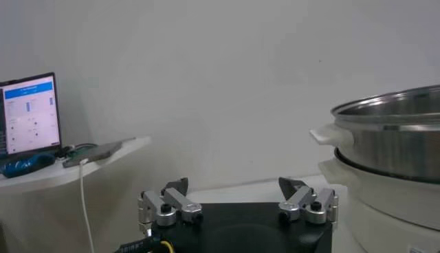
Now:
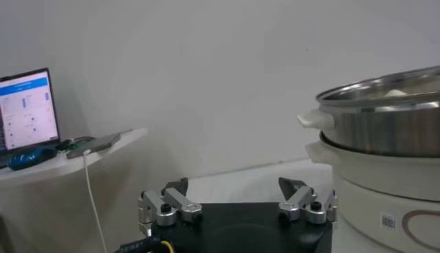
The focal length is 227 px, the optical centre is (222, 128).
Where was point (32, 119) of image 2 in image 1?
[35, 123]
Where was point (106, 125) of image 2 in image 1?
[109, 132]
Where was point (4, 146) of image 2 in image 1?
[5, 151]
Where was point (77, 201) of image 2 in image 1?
[76, 208]
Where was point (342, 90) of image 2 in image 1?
[361, 104]
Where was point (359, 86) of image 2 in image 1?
[380, 100]
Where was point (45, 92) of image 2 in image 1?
[49, 97]
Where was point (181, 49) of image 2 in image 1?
[188, 57]
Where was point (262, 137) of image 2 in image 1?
[270, 150]
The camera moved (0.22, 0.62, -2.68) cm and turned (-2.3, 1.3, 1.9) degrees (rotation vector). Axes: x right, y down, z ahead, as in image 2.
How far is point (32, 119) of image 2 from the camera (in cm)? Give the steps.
Match in image 1: (35, 123)
Lens distortion: small
Without the rotation = (35, 123) rotated by (2.3, -1.3, -1.9) degrees = (26, 120)
Shift in x = 26 - 32 = -6 px, too small to triangulate
Depth by eye ≈ 70.0 cm
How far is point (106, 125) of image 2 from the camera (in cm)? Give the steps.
Match in image 1: (109, 132)
Lens distortion: small
Without the rotation = (109, 132) rotated by (2.3, -1.3, -1.9) degrees = (103, 127)
Shift in x = 103 - 106 = -3 px, too small to triangulate
Depth by eye ≈ 78.9 cm
